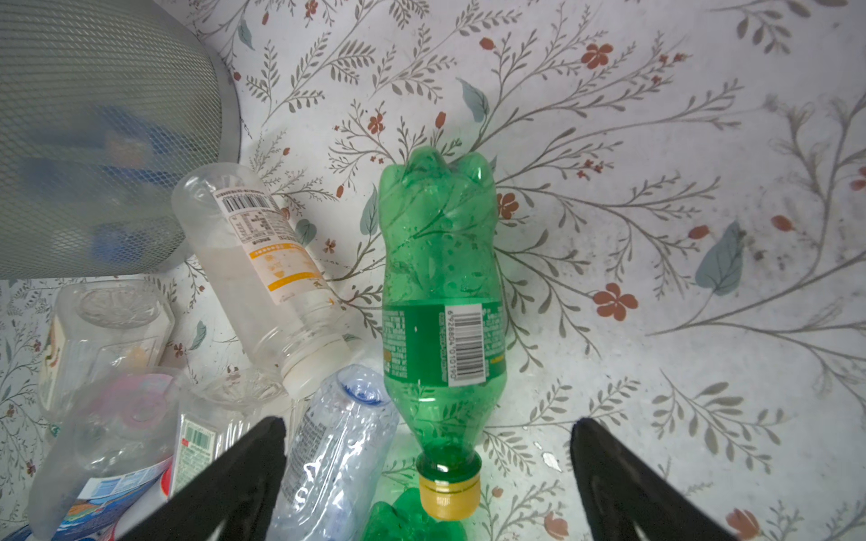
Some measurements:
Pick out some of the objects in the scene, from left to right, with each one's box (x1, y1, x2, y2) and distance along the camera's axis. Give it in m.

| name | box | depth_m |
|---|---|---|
| clear plastic container | [27, 367, 187, 541] | 0.198 |
| clear plastic container | [38, 280, 175, 436] | 0.211 |
| clear plastic container | [170, 367, 295, 496] | 0.172 |
| clear plastic container | [172, 163, 351, 399] | 0.166 |
| clear plastic container | [266, 364, 400, 541] | 0.152 |
| green plastic bottle | [379, 147, 507, 521] | 0.125 |

